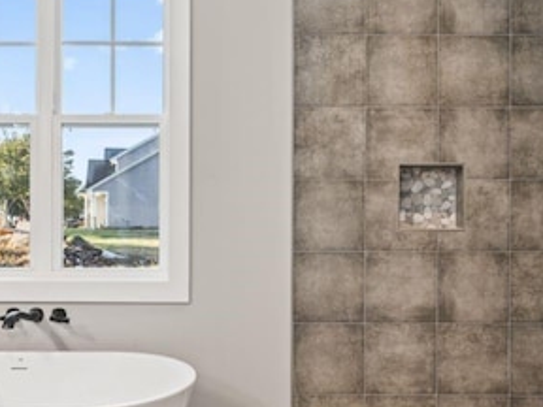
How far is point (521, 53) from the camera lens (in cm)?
265

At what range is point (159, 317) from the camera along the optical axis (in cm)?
257

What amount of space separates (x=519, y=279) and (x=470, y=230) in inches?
11.7

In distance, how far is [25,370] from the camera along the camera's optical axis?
7.92 feet

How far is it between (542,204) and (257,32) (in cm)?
143

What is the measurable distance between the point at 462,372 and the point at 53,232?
1.92 meters

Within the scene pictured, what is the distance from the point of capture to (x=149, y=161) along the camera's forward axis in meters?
2.76

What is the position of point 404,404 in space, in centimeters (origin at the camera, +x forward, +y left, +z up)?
(257, -57, -87)

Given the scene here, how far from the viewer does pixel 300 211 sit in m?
2.58

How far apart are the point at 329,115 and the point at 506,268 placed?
1004 mm

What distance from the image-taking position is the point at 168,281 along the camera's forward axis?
8.40ft

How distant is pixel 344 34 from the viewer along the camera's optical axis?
8.56 ft

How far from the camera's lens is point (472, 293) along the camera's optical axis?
2.61 metres

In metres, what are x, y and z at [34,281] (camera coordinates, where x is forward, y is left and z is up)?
(2.55, 1.05, -0.35)

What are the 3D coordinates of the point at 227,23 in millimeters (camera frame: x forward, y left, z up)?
(2612, 199, 779)

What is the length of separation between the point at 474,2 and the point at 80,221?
6.55ft

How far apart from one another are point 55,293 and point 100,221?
39 centimetres

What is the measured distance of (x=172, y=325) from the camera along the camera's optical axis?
2567mm
